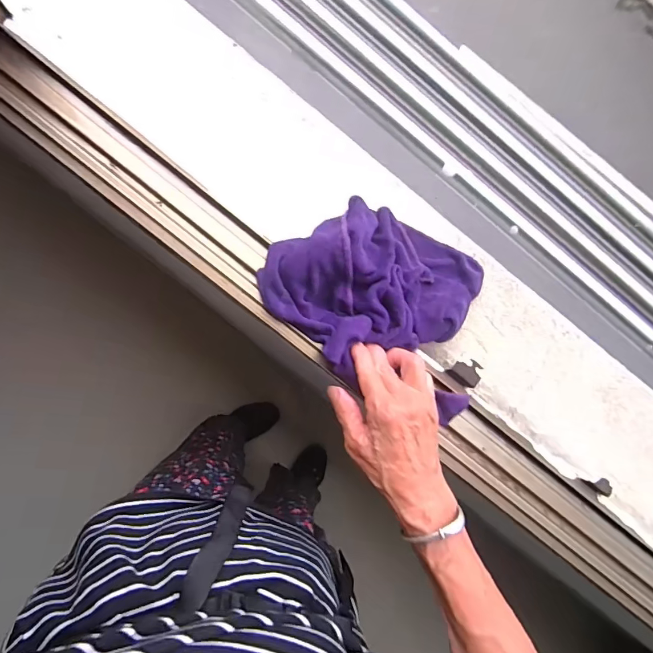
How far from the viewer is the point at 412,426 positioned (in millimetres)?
348

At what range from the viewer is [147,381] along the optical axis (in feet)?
5.035

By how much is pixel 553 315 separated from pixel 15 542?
4.887 ft

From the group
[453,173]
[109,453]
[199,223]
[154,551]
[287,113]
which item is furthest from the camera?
[109,453]

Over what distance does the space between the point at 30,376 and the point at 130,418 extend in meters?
0.326

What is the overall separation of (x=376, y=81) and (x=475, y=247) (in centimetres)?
23.0

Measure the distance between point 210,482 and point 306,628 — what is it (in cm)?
25.0

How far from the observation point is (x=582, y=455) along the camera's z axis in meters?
0.458

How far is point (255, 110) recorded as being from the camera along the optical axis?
453 mm

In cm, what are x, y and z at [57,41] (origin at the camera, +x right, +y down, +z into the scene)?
(-26.2, -27.8, 43.0)

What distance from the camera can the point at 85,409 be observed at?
1.418m

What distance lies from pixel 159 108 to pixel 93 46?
0.087 m

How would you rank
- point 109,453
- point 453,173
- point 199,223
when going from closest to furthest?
1. point 199,223
2. point 453,173
3. point 109,453

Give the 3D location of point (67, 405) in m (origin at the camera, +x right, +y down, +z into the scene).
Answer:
(-0.826, 0.252, 1.389)

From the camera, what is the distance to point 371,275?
0.410 metres

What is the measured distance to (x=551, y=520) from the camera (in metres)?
0.430

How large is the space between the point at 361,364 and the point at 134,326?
1353mm

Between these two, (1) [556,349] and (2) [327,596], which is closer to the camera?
(2) [327,596]

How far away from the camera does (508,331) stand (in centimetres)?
46.5

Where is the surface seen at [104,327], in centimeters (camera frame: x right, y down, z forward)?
(-76.5, 0.5, 150.1)

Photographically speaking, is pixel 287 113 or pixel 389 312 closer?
pixel 389 312

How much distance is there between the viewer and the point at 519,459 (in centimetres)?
43.7

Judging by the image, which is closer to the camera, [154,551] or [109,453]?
[154,551]
